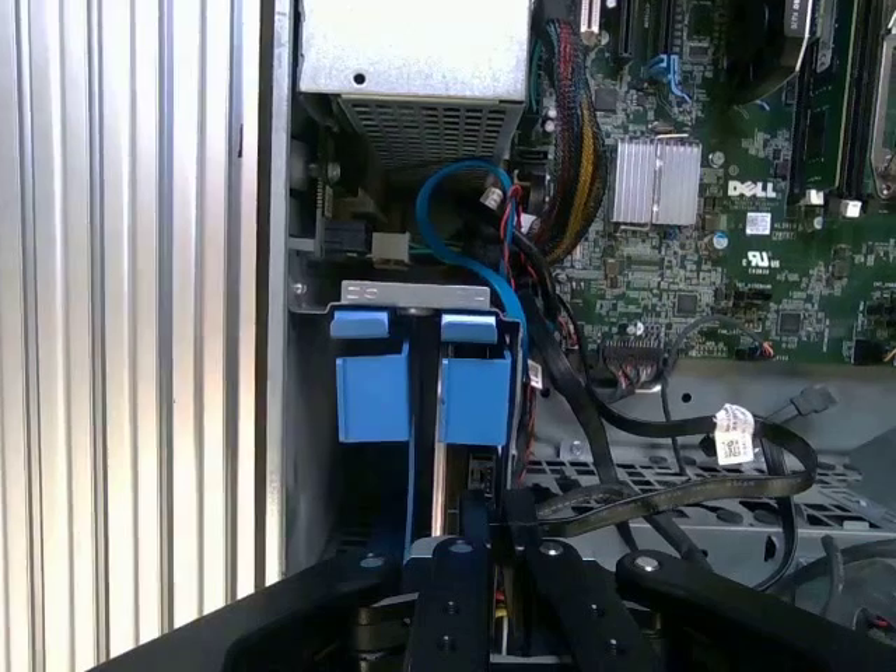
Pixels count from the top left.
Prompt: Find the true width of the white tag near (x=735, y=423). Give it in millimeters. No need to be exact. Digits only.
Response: 13

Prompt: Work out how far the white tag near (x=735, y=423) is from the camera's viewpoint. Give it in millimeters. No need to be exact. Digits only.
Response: 190

